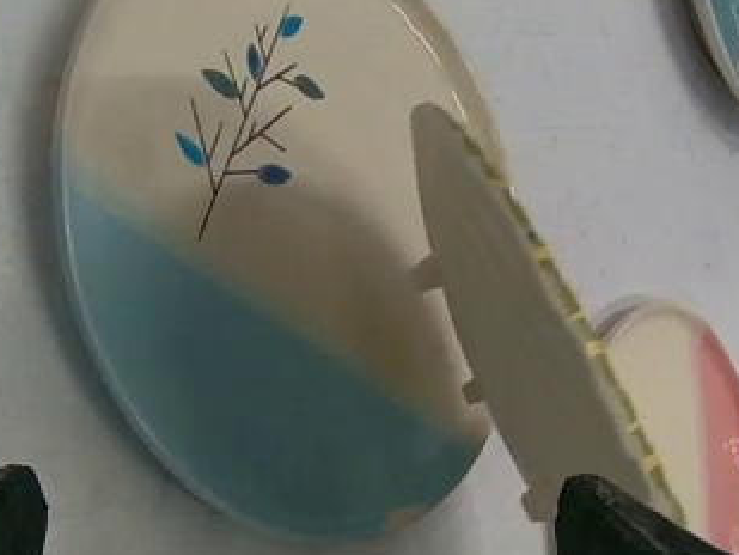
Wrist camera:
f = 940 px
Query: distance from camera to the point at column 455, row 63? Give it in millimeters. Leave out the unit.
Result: 378
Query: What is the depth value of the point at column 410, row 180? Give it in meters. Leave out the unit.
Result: 0.354
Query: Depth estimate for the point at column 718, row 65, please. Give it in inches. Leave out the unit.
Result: 23.5
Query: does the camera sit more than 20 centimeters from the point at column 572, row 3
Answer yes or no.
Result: Yes
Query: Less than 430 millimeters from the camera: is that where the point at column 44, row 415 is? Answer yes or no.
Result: Yes
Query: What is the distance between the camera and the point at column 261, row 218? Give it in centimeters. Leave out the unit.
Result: 29.6
